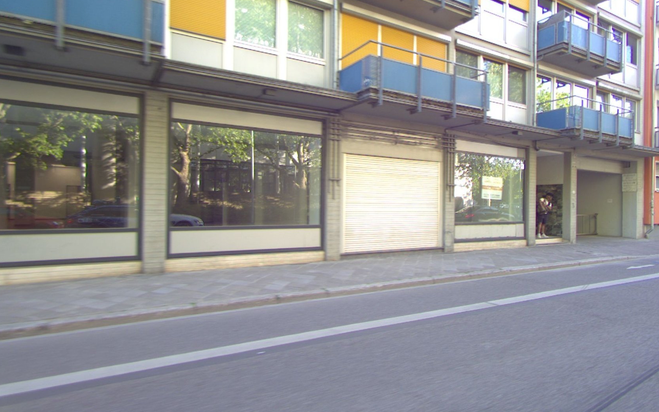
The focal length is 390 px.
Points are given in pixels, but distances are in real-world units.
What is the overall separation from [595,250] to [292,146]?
10.0 meters

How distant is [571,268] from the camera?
9.49m

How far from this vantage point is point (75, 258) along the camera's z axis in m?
7.02

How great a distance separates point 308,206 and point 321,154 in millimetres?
1431

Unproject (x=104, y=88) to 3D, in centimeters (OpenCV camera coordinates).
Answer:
(-418, -209, 718)

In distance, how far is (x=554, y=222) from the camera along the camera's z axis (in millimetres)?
15118

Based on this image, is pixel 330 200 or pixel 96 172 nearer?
pixel 330 200

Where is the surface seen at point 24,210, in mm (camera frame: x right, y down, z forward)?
(-13340, 194, 17024)

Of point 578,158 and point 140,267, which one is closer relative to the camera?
point 140,267

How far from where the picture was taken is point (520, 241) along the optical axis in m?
13.4

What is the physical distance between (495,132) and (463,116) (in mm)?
2875

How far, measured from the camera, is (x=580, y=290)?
23.0 ft

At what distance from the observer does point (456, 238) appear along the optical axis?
39.0 ft

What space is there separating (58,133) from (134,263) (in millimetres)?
7502

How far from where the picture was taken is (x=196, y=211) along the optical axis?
21396 mm

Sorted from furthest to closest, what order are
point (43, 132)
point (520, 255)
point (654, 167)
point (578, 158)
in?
point (654, 167) > point (578, 158) > point (43, 132) > point (520, 255)

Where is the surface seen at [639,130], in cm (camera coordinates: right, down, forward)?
(1415, -331, 1752)

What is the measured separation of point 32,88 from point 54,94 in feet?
1.03

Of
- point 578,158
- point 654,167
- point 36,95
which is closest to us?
point 36,95

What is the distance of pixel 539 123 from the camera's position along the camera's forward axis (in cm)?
1323

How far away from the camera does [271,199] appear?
1306 cm

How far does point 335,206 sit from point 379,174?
64.0 inches

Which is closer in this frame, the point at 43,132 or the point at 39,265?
the point at 39,265
